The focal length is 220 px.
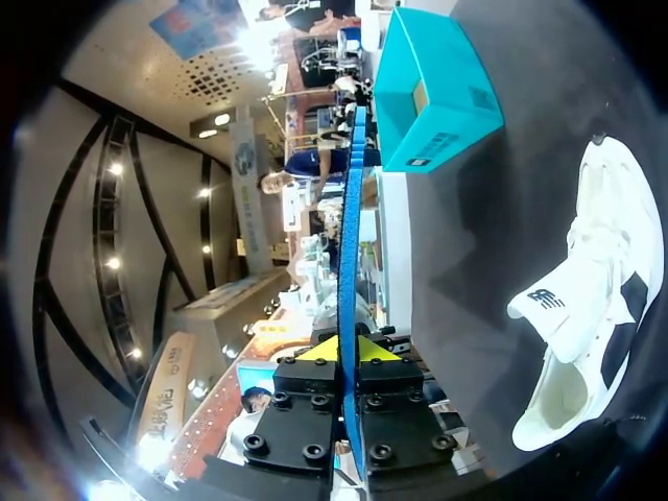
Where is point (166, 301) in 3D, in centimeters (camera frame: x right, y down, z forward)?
(-499.1, 121.2, 439.4)

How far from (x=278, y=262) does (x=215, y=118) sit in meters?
5.335

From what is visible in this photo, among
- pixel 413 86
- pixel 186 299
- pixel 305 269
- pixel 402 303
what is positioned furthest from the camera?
pixel 186 299

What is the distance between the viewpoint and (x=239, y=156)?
18.691 feet

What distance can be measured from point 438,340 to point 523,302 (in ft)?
1.899

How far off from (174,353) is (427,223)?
6.060 meters

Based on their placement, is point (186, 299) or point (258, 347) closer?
point (258, 347)

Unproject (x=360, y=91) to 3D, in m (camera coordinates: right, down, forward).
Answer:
(0.245, -3.403, 3.577)

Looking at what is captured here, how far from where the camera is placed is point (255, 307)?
5926 millimetres

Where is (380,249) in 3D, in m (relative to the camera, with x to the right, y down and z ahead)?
(0.199, -0.043, 1.370)

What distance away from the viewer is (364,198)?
1.440 m

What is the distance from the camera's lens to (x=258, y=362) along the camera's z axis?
1388 mm

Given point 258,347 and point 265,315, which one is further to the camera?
point 265,315

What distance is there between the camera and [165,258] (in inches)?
175.28

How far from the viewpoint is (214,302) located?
5400mm

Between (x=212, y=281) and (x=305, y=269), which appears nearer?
(x=305, y=269)

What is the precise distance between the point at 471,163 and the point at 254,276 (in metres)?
7.854

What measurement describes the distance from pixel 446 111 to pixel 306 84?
21.938ft

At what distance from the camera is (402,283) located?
1.304m

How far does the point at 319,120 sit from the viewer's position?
5422 millimetres

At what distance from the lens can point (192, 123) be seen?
4569mm

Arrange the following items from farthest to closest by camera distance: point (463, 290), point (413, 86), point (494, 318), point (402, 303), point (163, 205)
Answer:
point (163, 205) > point (402, 303) > point (413, 86) > point (463, 290) > point (494, 318)

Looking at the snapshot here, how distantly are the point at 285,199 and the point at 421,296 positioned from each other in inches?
263.48
